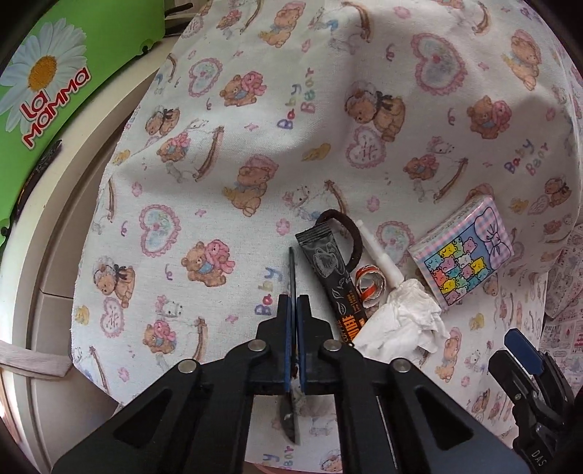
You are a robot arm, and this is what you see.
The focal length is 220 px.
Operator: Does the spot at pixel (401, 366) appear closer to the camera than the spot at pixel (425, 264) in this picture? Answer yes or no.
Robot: Yes
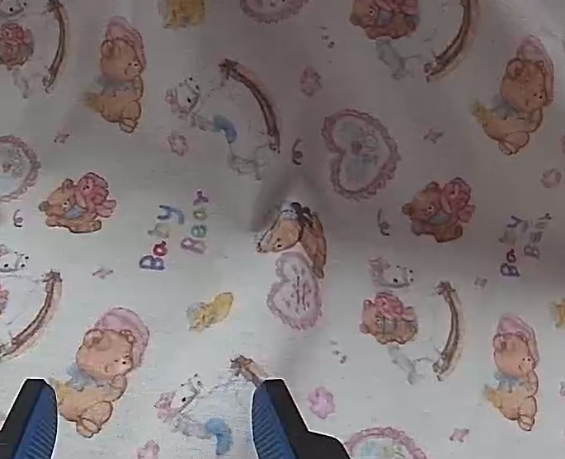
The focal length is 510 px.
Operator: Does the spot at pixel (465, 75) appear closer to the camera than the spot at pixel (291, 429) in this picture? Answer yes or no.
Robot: No
